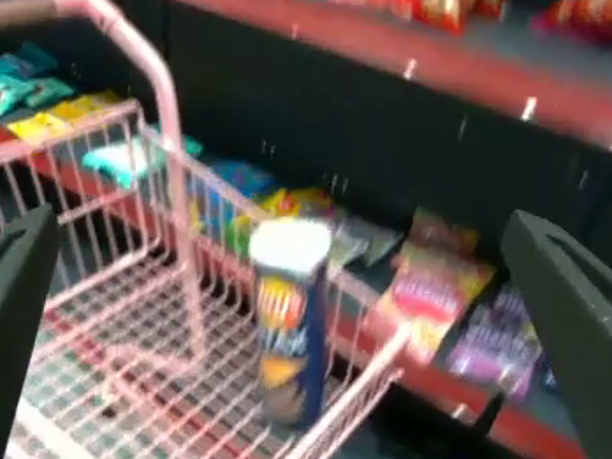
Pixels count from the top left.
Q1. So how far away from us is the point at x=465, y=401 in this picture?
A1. The depth is 78.7 cm.

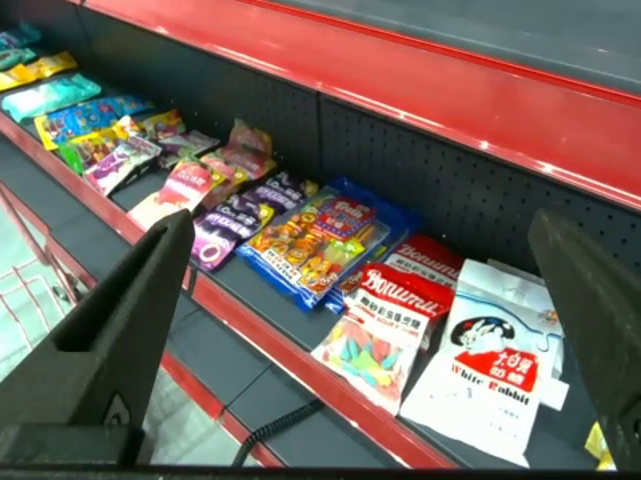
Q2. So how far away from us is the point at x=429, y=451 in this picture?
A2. The depth is 49.4 cm.

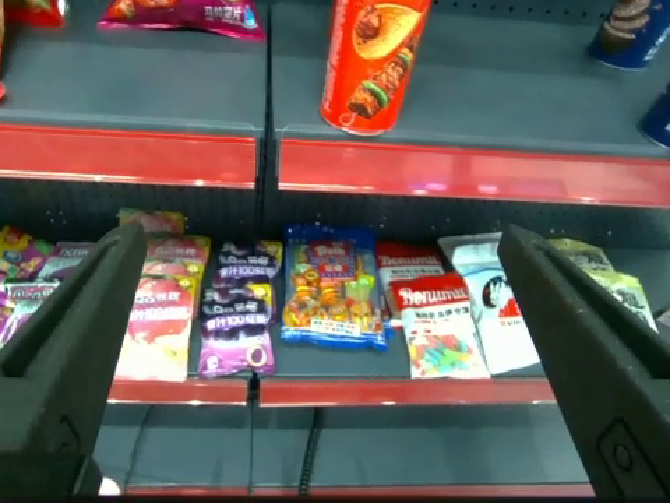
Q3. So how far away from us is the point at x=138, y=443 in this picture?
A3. The depth is 88.9 cm.

